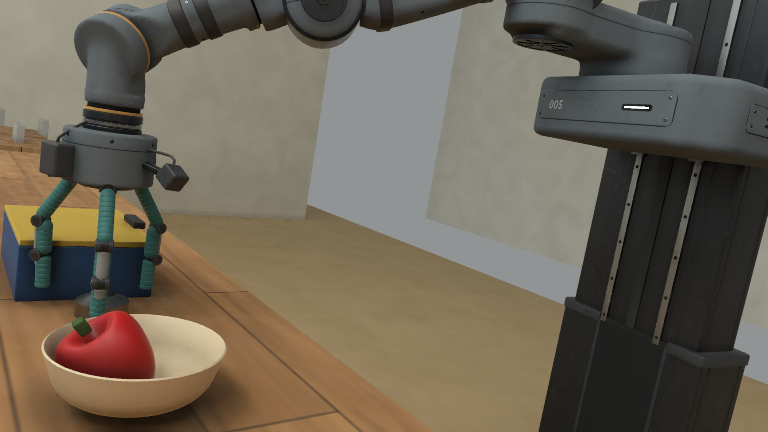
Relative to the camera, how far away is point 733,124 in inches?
23.86

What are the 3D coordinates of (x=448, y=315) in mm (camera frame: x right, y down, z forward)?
(427, 659, 3835)

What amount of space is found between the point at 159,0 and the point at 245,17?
526.2 cm

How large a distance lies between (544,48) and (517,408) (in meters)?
2.169

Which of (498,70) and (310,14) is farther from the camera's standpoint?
(498,70)

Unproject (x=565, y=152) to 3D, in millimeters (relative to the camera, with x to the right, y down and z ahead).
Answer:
(2115, -740, 6746)

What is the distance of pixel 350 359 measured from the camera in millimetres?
2821

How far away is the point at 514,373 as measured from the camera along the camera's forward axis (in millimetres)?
2999

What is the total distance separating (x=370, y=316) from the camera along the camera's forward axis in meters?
3.538

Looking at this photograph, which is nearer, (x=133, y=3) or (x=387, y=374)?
(x=387, y=374)

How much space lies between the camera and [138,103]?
66.2 centimetres

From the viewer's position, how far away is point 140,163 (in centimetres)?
65.7

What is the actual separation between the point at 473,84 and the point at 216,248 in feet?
15.466

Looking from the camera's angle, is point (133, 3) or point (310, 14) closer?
point (310, 14)

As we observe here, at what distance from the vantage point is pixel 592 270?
0.964 meters

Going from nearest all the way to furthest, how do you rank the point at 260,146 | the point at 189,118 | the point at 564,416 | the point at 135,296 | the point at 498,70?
the point at 135,296 < the point at 564,416 < the point at 189,118 < the point at 260,146 < the point at 498,70

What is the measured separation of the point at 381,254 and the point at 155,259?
185.45 inches

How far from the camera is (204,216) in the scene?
5.849m

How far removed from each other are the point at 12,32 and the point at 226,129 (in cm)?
194.0

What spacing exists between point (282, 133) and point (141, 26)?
18.715ft

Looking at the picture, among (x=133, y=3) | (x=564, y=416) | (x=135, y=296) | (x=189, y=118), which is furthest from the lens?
(x=189, y=118)

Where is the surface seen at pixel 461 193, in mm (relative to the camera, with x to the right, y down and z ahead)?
(1078, -313, 8052)

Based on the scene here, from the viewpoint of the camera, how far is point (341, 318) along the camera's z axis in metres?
3.410
